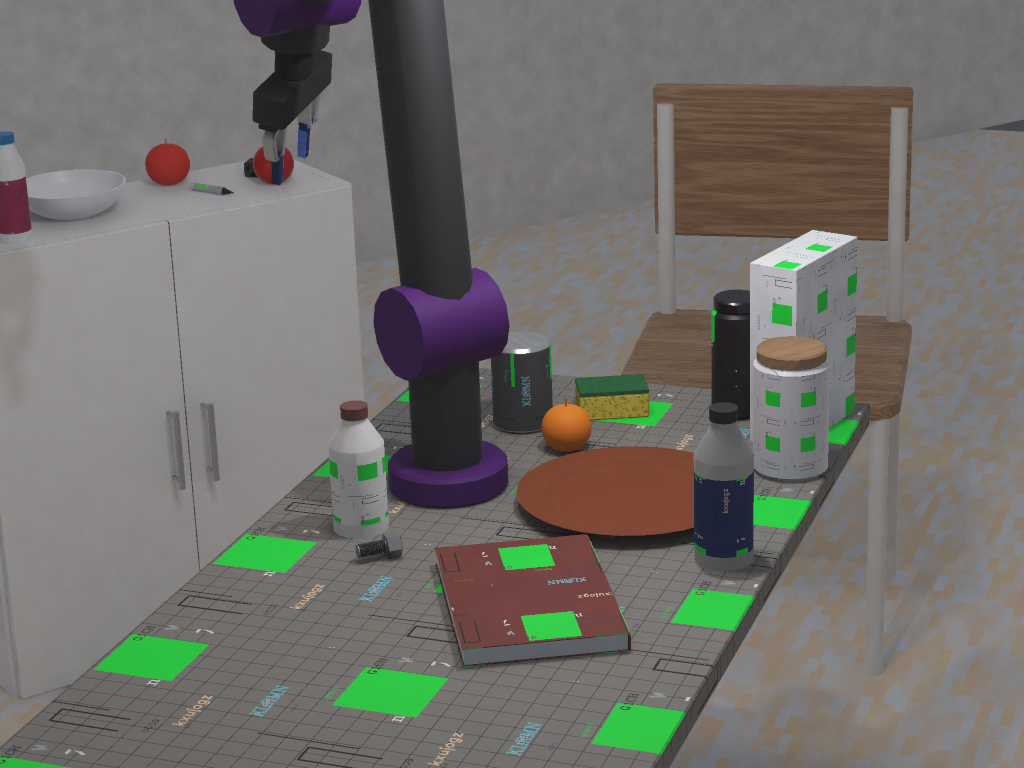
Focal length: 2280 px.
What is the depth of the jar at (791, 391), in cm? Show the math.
Physical size ≈ 16.6 cm
Edge pixels: (791, 336), (791, 481)
Size in pixels = 481 - 336 = 145 px
Depth = focal length × physical size / size in pixels = 2280 × 16.6 / 145 = 261.0 cm
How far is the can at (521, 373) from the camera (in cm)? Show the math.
Physical size ≈ 12.3 cm
Edge pixels: (520, 332), (523, 433)
Size in pixels = √((523 - 520)² + (433 - 332)²) = 101 px
Depth = focal length × physical size / size in pixels = 2280 × 12.3 / 101 = 277.7 cm
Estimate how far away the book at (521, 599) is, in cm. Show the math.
Physical size ≈ 16.8 cm
Edge pixels: (447, 607), (611, 591)
Size in pixels = √((611 - 447)² + (607 - 591)²) = 165 px
Depth = focal length × physical size / size in pixels = 2280 × 16.8 / 165 = 232.1 cm
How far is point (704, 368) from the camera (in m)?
3.60
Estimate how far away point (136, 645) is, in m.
2.28
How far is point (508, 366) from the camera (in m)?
2.75
